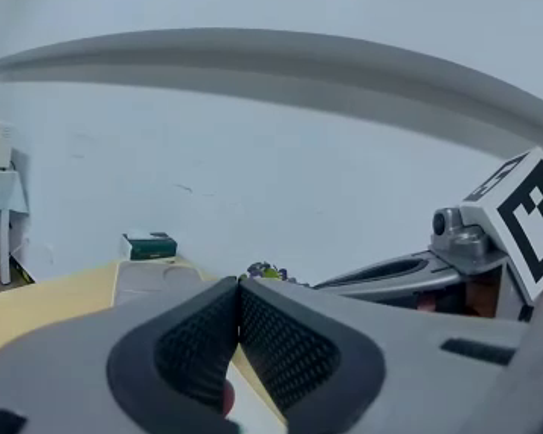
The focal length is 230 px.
Depth comparison between point (216, 134) and point (298, 32): which is farther?
Point (216, 134)
Depth comparison between point (351, 12) and point (103, 258): which is farther?
Point (103, 258)
Depth comparison between point (213, 269) and point (430, 131): which is farther?
Point (213, 269)
Estimate the true distance between point (103, 258) and point (213, 269). (in inches)
~20.8 inches
From this vantage point, how far off is point (231, 252)? (in inches)
~29.3 inches
What is the distance between point (216, 134) and point (351, 12), measured point to point? (in inches)
~20.7 inches
How far is point (298, 32) from point (231, 252)? (in inches)
~26.4 inches
